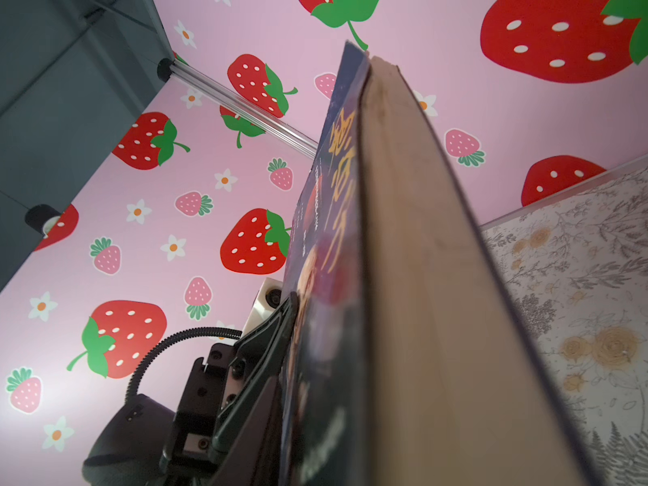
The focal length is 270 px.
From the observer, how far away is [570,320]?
367 millimetres

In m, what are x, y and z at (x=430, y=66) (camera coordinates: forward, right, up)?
(0.450, 0.174, 0.273)

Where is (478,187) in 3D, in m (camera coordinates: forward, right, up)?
(0.618, 0.343, 0.116)

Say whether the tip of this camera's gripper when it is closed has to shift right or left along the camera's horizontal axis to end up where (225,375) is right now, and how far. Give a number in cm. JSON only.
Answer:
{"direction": "left", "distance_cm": 6.2}

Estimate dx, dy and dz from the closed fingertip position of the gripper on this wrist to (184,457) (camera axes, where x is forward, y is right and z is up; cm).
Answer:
(5.5, -7.3, -6.3)

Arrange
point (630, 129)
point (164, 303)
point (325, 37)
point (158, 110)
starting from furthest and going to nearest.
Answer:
point (158, 110) → point (164, 303) → point (325, 37) → point (630, 129)

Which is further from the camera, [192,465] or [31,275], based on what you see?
[31,275]

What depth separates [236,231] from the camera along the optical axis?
725 millimetres

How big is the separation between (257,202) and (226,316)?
0.960 ft

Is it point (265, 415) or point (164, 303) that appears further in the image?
point (164, 303)

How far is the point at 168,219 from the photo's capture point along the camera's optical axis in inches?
27.81

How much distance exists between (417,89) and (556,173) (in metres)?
0.28

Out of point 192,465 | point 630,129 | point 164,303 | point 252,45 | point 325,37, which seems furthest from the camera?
point 164,303

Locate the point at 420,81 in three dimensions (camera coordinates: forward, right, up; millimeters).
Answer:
(479, 168, 266)

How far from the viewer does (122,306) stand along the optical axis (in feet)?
2.13

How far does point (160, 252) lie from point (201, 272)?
117mm

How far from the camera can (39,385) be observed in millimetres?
595

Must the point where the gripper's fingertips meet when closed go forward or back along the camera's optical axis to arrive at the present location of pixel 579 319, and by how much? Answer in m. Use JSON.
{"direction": "forward", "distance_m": 0.262}

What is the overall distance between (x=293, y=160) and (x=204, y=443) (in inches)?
28.17

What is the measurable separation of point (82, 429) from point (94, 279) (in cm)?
31.0

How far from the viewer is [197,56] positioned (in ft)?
2.36

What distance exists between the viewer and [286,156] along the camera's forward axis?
2.584ft

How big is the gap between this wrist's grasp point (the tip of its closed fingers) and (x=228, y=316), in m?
0.64

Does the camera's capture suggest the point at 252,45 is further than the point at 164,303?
No

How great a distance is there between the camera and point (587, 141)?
0.43 meters

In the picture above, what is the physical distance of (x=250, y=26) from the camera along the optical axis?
1.821 ft

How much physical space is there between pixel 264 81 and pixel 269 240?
0.38 m
